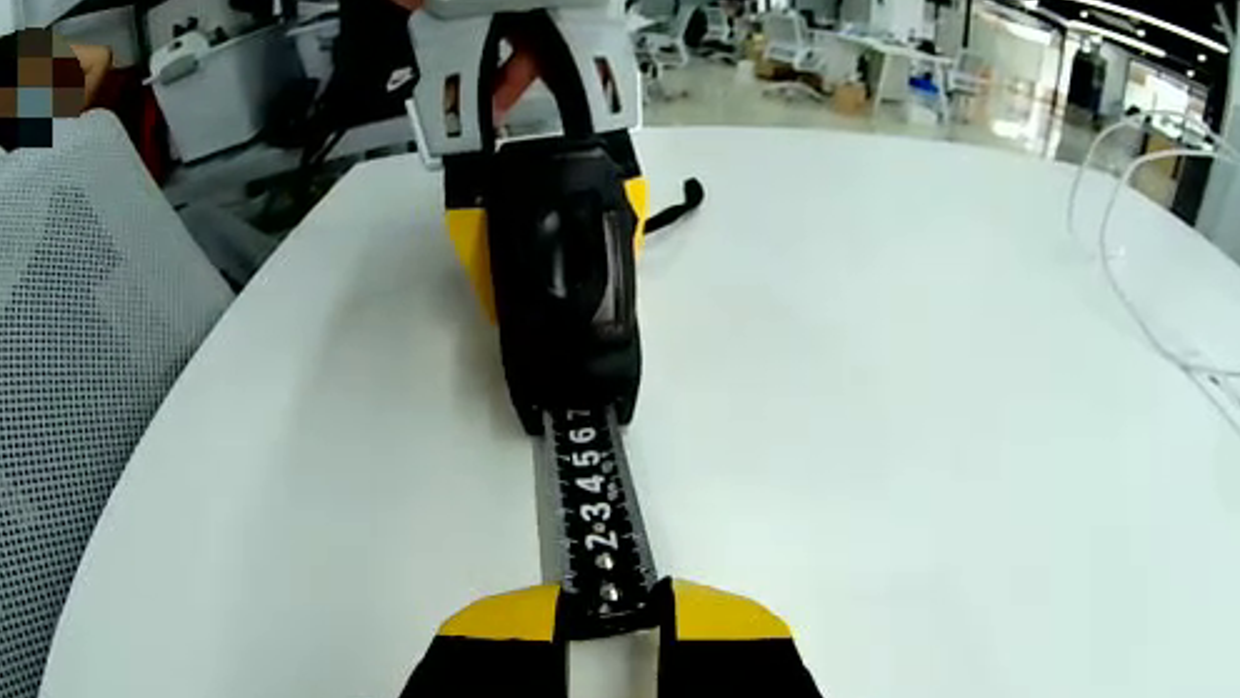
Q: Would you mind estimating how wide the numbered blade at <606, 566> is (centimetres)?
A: 2.3 centimetres
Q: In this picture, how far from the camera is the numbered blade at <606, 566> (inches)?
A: 4.7 inches
